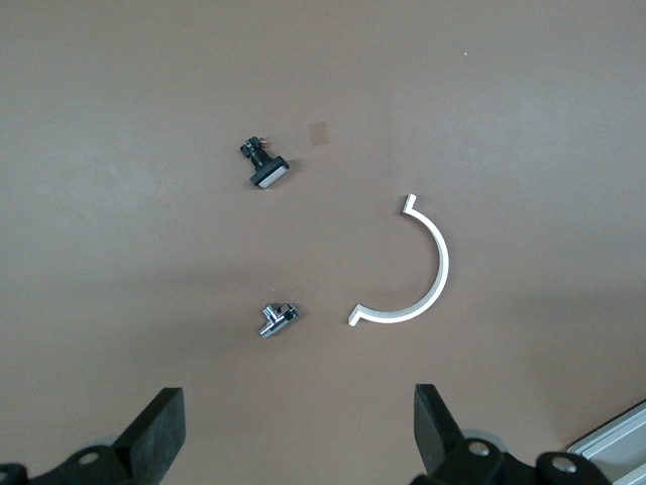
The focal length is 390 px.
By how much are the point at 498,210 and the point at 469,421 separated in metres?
0.303

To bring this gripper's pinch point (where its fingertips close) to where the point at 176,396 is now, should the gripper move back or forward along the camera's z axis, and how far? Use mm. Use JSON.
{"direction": "back", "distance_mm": 18}

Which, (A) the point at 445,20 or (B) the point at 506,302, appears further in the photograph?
(B) the point at 506,302

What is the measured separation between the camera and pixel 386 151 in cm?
51.8

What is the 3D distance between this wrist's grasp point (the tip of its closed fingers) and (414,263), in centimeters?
39.5

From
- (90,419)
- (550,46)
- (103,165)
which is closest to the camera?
(550,46)

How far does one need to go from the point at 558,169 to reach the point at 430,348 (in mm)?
293

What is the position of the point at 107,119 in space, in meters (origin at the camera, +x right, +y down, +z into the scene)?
(-0.301, -0.175, 0.534)

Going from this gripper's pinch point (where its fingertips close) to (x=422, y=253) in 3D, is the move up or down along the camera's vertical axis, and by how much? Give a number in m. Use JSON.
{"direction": "up", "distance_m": 0.054}

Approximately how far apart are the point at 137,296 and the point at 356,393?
1.137ft

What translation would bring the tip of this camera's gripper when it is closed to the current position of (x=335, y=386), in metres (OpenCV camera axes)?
(0.024, 0.139, 0.399)

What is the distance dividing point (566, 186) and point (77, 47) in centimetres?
68.0

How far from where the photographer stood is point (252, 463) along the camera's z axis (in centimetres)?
58.7

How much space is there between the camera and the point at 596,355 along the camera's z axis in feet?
1.757

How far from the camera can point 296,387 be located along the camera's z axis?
56.7 centimetres

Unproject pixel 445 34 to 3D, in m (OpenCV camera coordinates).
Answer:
(0.153, -0.271, 0.495)

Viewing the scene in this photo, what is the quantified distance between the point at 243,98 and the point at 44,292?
1.338 ft

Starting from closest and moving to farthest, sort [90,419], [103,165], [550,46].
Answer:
[550,46] → [103,165] → [90,419]

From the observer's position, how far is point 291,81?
0.514m

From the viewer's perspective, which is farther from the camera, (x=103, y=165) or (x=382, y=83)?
(x=103, y=165)

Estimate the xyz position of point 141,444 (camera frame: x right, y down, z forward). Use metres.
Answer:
(-0.055, 0.059, 0.116)

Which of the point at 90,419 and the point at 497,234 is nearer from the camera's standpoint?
the point at 497,234

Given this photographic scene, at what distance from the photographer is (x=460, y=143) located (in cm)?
51.1

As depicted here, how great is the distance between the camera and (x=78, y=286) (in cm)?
56.8

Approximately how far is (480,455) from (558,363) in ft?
1.751

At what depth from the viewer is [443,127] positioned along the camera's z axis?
0.510 m

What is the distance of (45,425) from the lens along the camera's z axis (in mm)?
599
